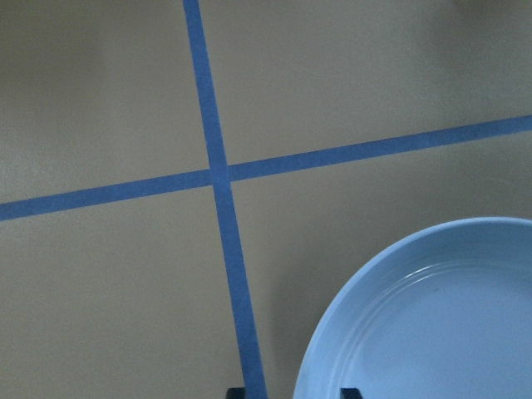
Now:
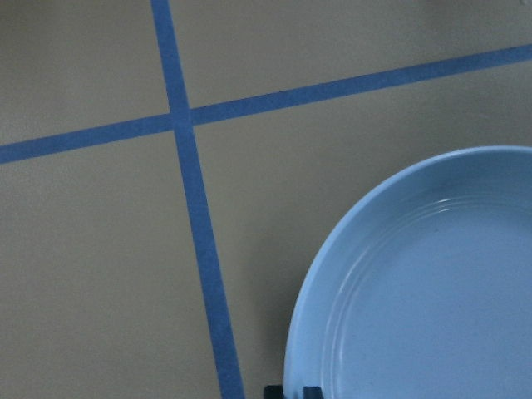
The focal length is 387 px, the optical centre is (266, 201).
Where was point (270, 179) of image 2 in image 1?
[300, 235]
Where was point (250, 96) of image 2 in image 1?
[283, 155]
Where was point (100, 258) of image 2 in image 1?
[142, 304]
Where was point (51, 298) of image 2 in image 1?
[96, 341]
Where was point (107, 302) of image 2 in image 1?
[147, 347]
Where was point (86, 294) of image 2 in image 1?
[129, 338]
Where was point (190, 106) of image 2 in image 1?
[228, 163]
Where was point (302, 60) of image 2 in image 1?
[333, 122]
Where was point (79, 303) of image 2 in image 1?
[121, 347]
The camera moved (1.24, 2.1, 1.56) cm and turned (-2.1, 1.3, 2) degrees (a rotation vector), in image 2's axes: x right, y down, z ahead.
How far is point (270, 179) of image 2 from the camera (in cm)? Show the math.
In image 1: (300, 235)
Lens distortion: small
Corrected for the turn = (300, 235) rotated by (2.1, -1.3, -2) degrees = (292, 220)
Parallax in y = 220 - 179 = 41 px
Pixels from centre = 220 - 201 = 19 px
Depth = (focal length * move down - pixels from centre * move ahead) / parallax = (387 * 2.1 - 19 * 1.56) / 41 = (812.7 - 29.64) / 41 = 783.06 / 41 = 19.1 cm
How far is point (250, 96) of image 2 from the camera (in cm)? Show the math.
In image 1: (283, 155)
Lens distortion: small
Corrected for the turn = (283, 155) rotated by (2.1, -1.3, -2) degrees = (272, 140)
Parallax in y = 140 - 96 = 44 px
Pixels from centre = 140 - 201 = -61 px
Depth = (focal length * move down - pixels from centre * move ahead) / parallax = (387 * 2.1 - (-61) * 1.56) / 44 = (812.7 - (-95.16)) / 44 = 907.86 / 44 = 20.6 cm
